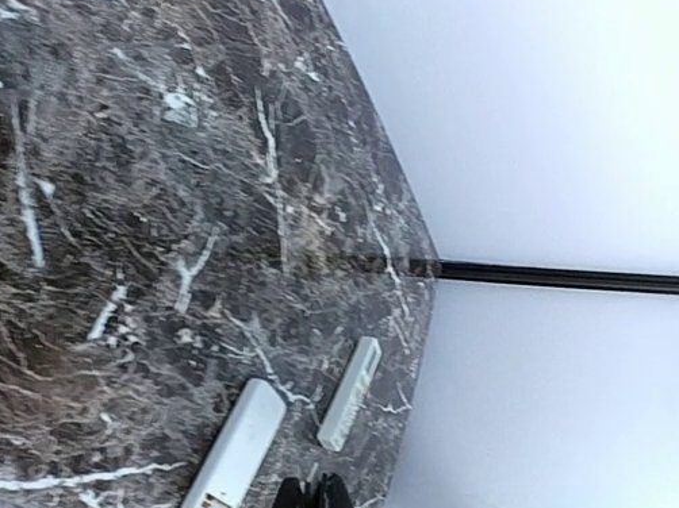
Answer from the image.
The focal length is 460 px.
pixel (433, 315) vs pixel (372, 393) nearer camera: pixel (372, 393)
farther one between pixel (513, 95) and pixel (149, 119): pixel (513, 95)
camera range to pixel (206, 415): 329 millimetres
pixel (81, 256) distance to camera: 229 millimetres
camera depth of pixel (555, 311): 889 millimetres
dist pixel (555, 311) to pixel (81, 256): 892 millimetres
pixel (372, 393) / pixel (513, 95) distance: 448 millimetres
